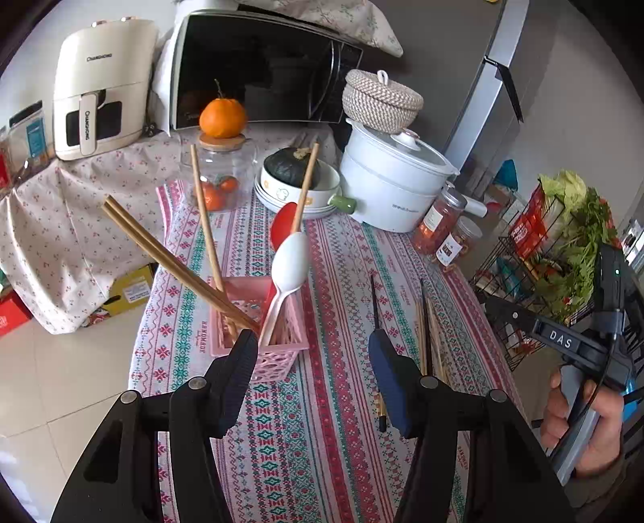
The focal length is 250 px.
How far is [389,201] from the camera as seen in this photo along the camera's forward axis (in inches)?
17.66

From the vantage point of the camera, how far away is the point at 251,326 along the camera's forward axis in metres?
0.23

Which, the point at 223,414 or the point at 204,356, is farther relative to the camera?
the point at 204,356

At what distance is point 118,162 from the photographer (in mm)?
360

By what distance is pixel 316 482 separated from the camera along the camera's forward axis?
7.49 inches

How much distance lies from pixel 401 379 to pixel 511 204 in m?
2.98

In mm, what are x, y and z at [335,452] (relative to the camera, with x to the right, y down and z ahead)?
(23, 199, 218)

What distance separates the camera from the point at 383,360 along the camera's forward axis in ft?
0.31

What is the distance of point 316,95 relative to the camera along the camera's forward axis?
52.2cm

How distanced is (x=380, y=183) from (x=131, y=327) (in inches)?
27.81

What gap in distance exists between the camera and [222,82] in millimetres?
358

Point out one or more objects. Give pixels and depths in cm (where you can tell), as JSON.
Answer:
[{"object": "microwave", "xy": [257, 68], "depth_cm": 37.7}, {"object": "air fryer", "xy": [96, 88]}, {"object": "red spoon", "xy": [281, 225], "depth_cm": 21.9}, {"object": "pink lattice utensil holder", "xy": [267, 351], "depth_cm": 18.4}, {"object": "white spoon", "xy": [288, 267], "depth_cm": 20.9}]

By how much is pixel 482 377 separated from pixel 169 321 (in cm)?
48.7

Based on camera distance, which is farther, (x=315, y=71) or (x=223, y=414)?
(x=315, y=71)

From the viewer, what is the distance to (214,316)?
0.19 meters

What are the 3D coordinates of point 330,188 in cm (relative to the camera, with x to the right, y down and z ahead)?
(3.0, -16.1, 45.7)

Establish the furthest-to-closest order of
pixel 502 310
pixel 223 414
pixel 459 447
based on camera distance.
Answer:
pixel 459 447, pixel 502 310, pixel 223 414

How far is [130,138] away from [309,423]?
2.000 feet
